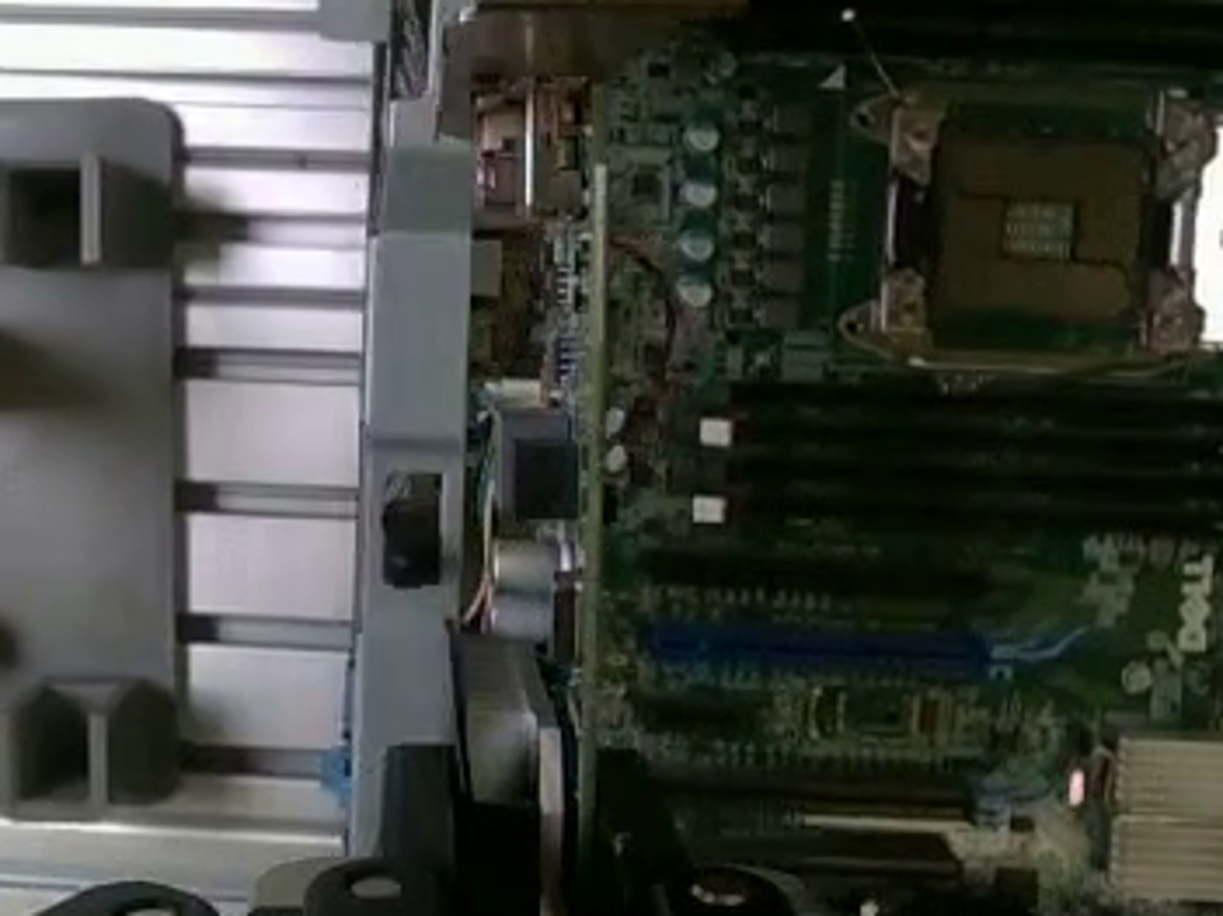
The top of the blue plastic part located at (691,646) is 2.1 cm above the tabletop.
